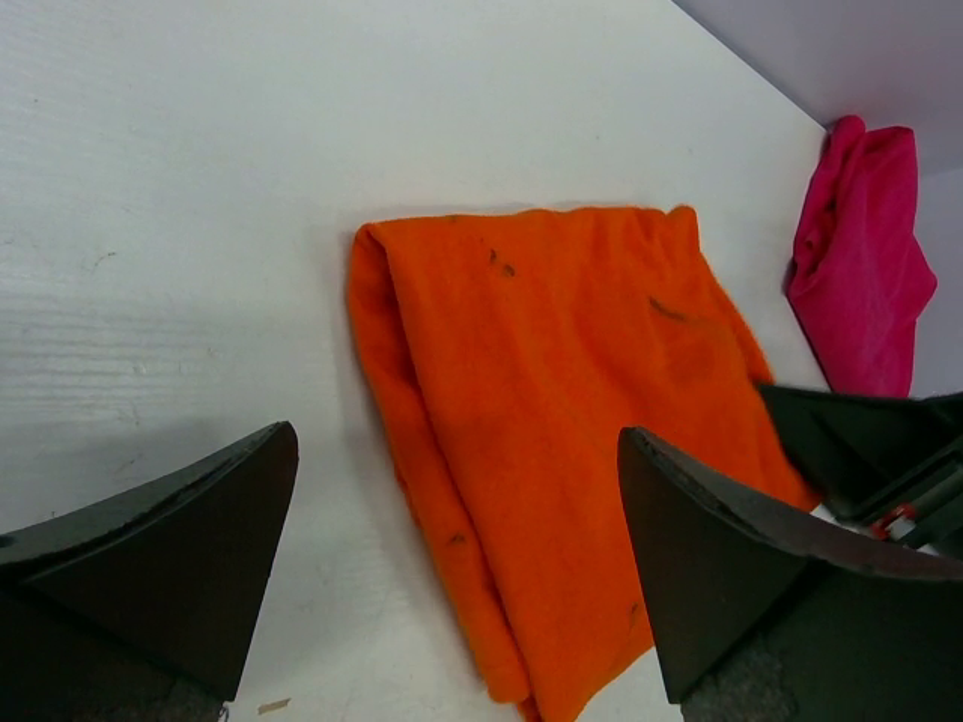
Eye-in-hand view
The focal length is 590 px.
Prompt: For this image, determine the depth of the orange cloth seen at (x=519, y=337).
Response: 8.8 inches

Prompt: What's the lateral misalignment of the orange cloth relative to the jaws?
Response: 0.8 inches to the right

